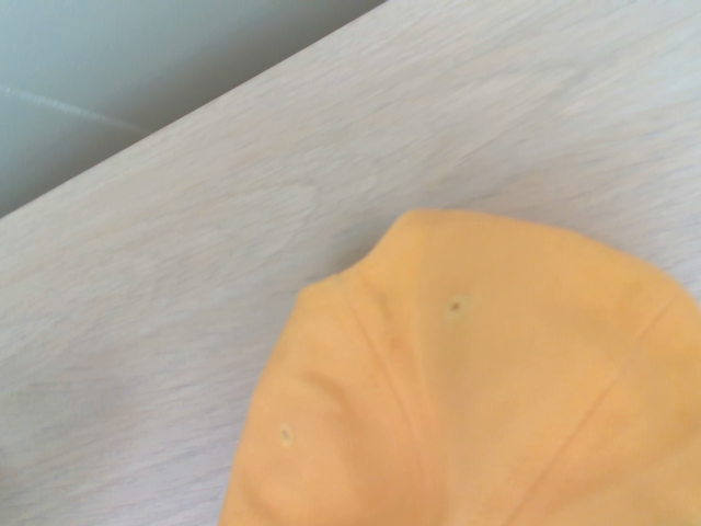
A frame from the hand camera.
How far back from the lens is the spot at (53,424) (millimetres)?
294 millimetres
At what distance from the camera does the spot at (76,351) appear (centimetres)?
28.9 centimetres
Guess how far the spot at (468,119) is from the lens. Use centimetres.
24.5 centimetres
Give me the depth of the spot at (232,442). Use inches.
10.9 inches
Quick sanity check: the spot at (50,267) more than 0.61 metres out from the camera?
no
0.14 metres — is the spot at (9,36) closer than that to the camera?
no
